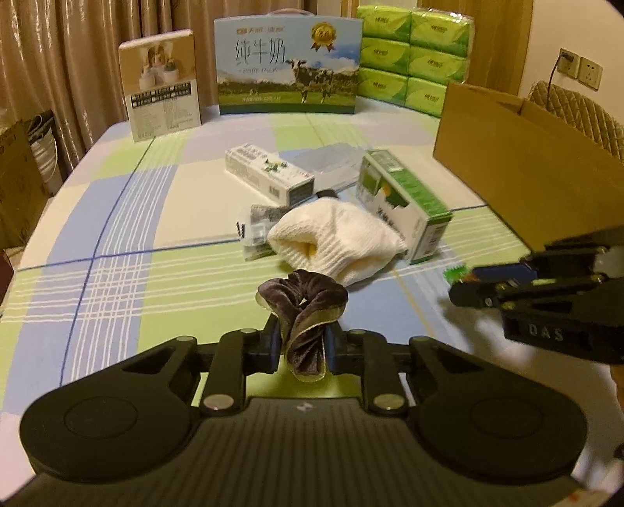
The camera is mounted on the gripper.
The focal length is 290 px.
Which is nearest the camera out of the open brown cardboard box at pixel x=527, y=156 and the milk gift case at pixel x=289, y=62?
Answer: The open brown cardboard box.
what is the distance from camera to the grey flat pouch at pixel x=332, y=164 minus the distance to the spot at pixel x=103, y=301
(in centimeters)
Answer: Approx. 17.0 centimetres.
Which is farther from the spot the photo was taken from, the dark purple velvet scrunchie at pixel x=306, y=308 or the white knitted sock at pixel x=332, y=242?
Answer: The white knitted sock.
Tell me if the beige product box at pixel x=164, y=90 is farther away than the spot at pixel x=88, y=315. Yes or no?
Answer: Yes.
